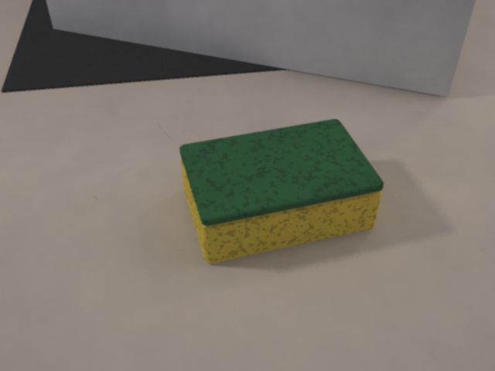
- Work out how far pixel (451, 94) is from the camera's viewpoint.
A: 281mm
B: 478mm
C: 1387mm
D: 815mm
- B
- how far apart the sponge @ (278, 188) and pixel (429, 330)
A: 339mm
B: 579mm
C: 116mm
D: 198mm
- C
- Distance from pixel (145, 175) to pixel (250, 153)?
A: 90mm
B: 50mm
- A
- How far away does the sponge @ (278, 188) sit from the point where this was shot?
A: 161mm
B: 327mm
C: 665mm
- B
- How far back from the lens is pixel (460, 18)?
A: 427mm
B: 250mm
- A
- How much deeper does pixel (145, 175) sit in the image than pixel (429, 330)?
A: 194mm
B: 99mm
- B
